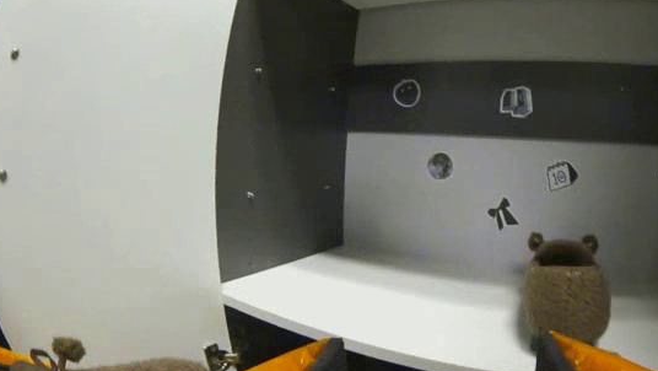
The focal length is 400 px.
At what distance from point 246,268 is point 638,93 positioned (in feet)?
1.85

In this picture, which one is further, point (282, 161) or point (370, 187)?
point (370, 187)

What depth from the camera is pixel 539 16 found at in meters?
0.44

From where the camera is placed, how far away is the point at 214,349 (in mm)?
395

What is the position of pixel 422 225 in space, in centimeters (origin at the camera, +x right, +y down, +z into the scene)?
(13.7, 6.8, 56.5)

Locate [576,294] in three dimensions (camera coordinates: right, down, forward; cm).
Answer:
(18.0, 9.8, 24.2)

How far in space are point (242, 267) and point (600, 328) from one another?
392 mm

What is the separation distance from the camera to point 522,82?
46.4 cm

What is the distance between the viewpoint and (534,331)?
0.893 feet

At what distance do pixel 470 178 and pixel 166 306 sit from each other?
425mm

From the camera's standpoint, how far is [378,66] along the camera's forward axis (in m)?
0.59

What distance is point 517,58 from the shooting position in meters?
0.47

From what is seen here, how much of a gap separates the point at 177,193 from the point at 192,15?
19.8 centimetres

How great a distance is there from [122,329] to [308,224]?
12.92 inches

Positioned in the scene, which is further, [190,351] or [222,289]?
[222,289]

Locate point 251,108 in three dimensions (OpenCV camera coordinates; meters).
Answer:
(-0.095, -0.100, 0.452)

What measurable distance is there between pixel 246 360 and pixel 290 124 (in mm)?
343

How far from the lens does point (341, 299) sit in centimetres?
42.3

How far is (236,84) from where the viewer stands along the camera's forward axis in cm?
42.5

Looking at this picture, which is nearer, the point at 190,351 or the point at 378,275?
the point at 190,351

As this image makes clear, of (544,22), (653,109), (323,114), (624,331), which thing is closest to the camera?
(624,331)

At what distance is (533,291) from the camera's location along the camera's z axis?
0.901 ft

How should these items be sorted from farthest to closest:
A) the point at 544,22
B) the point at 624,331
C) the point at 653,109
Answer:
the point at 544,22 → the point at 653,109 → the point at 624,331
